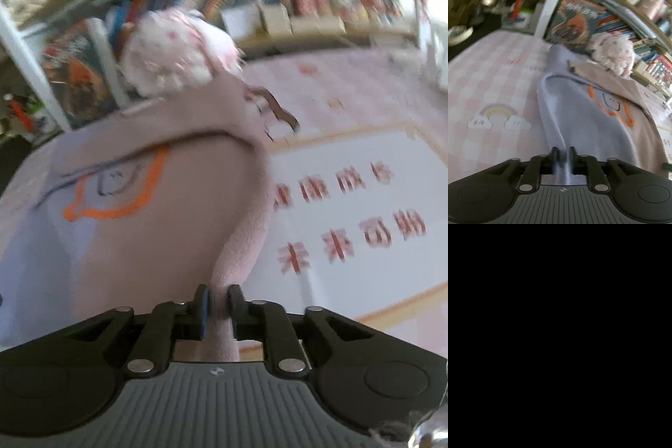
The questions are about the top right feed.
**depth check: the surface at (474,128) vs the pink checked mat at pixel (478,83), which is farther
Answer in a sentence.**
Between the surface at (474,128) and the pink checked mat at pixel (478,83), the object deeper in the scene is the pink checked mat at pixel (478,83).

**depth check: the surface at (597,178) vs the surface at (484,105), which is farther
Answer in a sentence.**
Between the surface at (597,178) and the surface at (484,105), the object deeper in the scene is the surface at (484,105).

**depth check: the surface at (612,131) vs the surface at (615,176), which is farther
Answer in a sentence.**
Between the surface at (612,131) and the surface at (615,176), the object deeper in the scene is the surface at (612,131).

**depth check: the surface at (476,33) vs the surface at (649,109), which is farther
Answer in a sentence.**
Between the surface at (476,33) and the surface at (649,109), the object deeper in the scene is the surface at (649,109).

